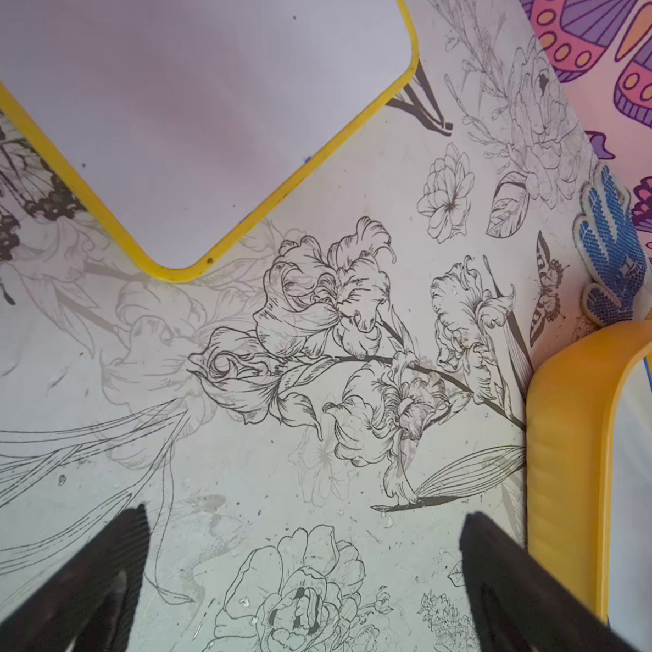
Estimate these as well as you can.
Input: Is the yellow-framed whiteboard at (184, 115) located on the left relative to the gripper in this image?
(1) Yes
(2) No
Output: 1
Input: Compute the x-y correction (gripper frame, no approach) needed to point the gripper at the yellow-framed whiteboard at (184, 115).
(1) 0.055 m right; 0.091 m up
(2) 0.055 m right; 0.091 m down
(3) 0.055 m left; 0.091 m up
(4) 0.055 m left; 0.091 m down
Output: 3
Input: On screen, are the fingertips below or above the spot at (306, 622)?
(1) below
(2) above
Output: 2
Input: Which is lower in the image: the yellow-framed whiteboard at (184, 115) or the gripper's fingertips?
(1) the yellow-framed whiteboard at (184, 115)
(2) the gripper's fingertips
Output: 2
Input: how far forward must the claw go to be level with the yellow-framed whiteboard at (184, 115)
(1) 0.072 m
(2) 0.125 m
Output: 2
